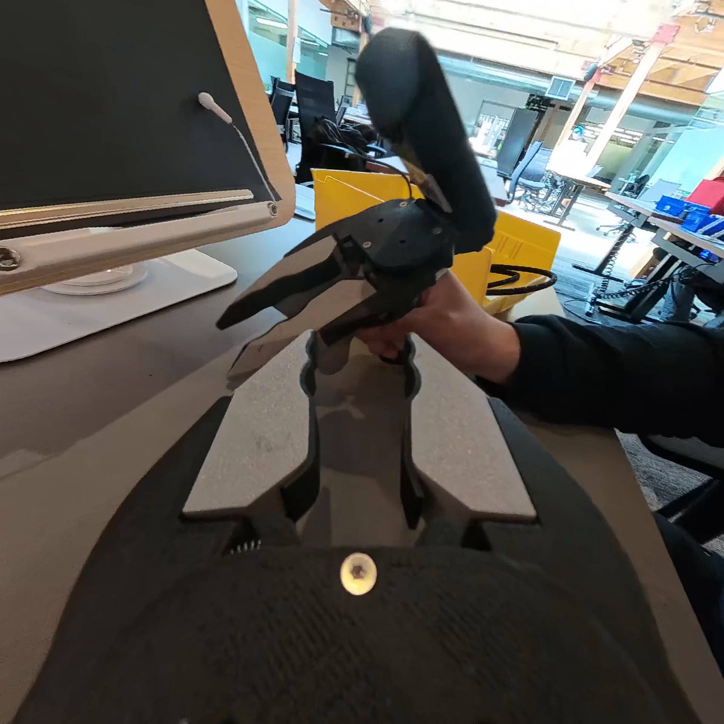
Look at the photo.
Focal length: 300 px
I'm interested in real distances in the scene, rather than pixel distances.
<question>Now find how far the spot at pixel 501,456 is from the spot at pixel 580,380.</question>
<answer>about 23.0 centimeters</answer>
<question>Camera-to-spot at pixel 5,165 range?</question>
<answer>about 15.3 centimeters</answer>
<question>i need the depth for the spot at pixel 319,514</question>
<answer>about 17.1 centimeters</answer>
